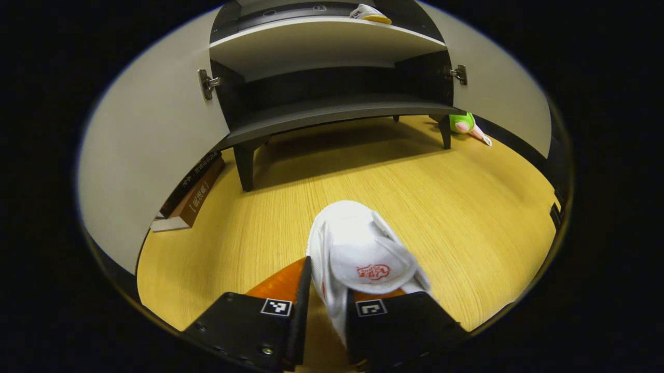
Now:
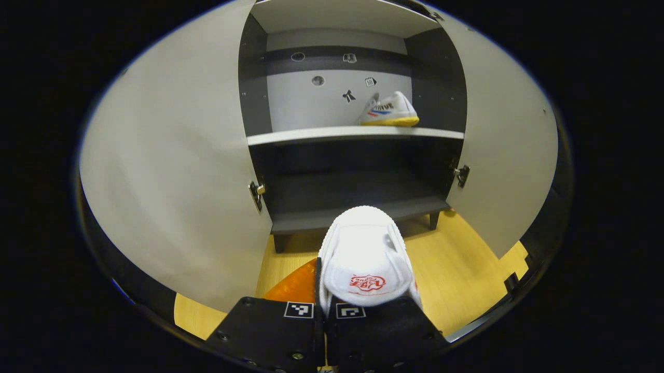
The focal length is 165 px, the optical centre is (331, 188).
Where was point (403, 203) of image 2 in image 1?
[403, 104]
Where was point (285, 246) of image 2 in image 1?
[254, 181]
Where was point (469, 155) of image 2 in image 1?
[459, 55]
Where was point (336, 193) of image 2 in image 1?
[316, 104]
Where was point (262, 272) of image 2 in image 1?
[224, 220]
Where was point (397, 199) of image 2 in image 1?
[394, 101]
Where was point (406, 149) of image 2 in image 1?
[393, 76]
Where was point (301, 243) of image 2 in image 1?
[278, 176]
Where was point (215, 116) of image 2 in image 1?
out of view
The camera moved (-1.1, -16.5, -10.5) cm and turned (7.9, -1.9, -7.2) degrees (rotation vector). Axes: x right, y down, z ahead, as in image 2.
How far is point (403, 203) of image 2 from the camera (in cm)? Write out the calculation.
Match in image 1: (403, 104)
Lens distortion: too large to triangulate
Depth ~ 36.4 cm
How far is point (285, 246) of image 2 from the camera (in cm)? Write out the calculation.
Match in image 1: (254, 181)
Lens distortion: too large to triangulate
Depth ~ 41.0 cm
